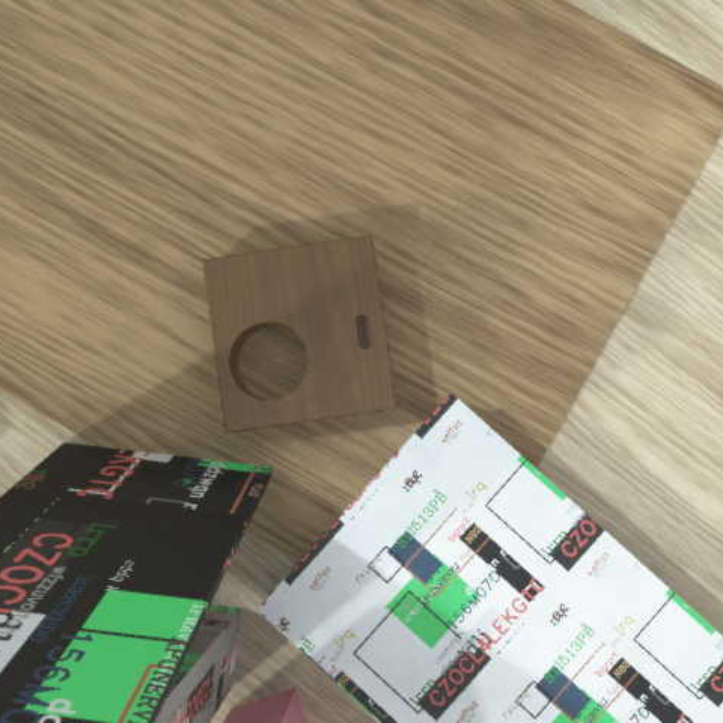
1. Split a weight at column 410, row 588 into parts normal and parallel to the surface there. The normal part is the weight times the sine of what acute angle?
Around 90 degrees
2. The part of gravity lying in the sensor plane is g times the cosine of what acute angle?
Around 86 degrees
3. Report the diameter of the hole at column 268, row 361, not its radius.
Around 1.3 in
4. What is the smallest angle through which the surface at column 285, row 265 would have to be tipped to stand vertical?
Around 90 degrees
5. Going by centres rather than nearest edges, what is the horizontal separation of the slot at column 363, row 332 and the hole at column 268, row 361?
Around 1.6 in
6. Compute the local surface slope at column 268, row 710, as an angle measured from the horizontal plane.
Around 90 degrees
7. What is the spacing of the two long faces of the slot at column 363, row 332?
Around 0.2 in
